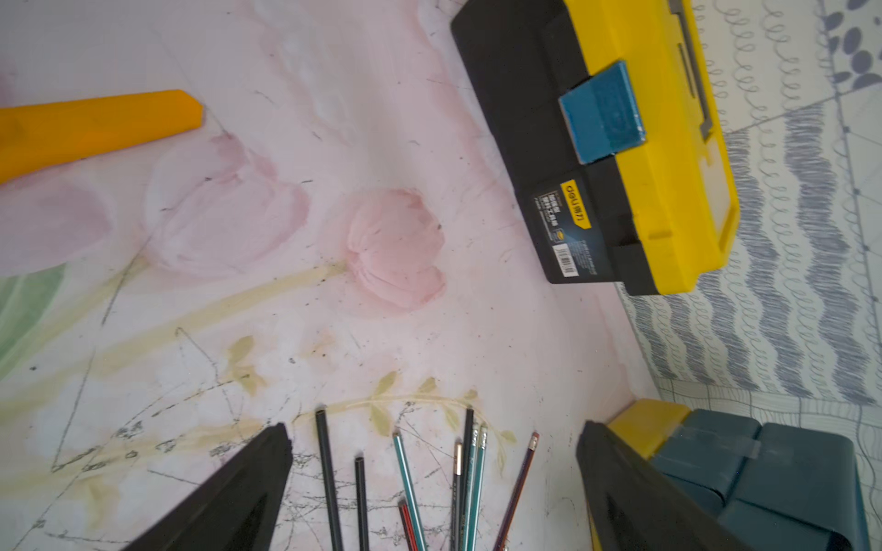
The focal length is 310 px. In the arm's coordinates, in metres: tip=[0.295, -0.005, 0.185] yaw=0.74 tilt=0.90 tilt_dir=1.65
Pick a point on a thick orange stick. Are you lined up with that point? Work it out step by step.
Thick orange stick: at (96, 125)
Where the gripper would land if lowered straight down: (293, 381)
Offset right in the image ≈ -0.118 m
Offset up in the image ≈ 0.138 m
Image right, in the arm's axes = (cos(yaw), sin(yaw)) = (cos(0.74), sin(0.74)) = (0.738, 0.674)
Image up, in the arm's axes = (-sin(yaw), cos(yaw)) = (-0.674, 0.738)
Move = offset right × image right + offset up × image up = -0.118 × (0.738, 0.674) + 0.138 × (-0.674, 0.738) = (-0.180, 0.022) m
Target = tip + move = (0.295, -0.005) + (-0.180, 0.022) = (0.115, 0.017) m
Length of the move = √((-0.180)² + 0.022²) = 0.181 m
Lined up (within 0.02 m)? 0.181 ≥ 0.02, so no
